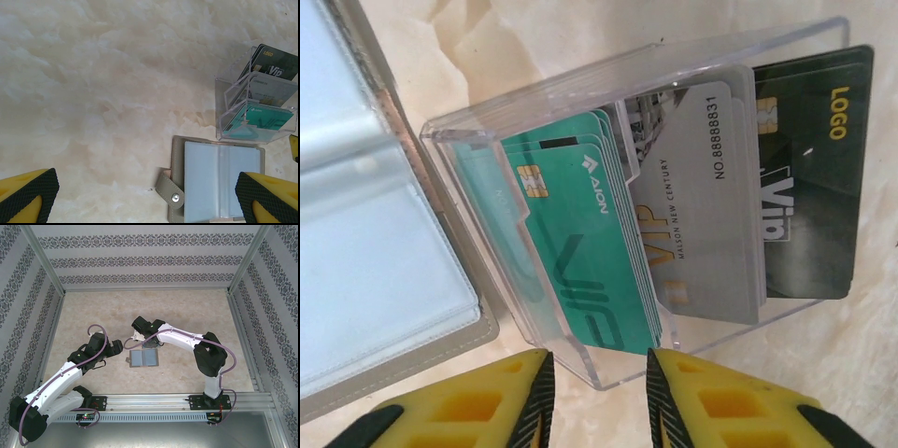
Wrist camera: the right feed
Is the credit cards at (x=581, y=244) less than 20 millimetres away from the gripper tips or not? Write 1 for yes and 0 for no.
0
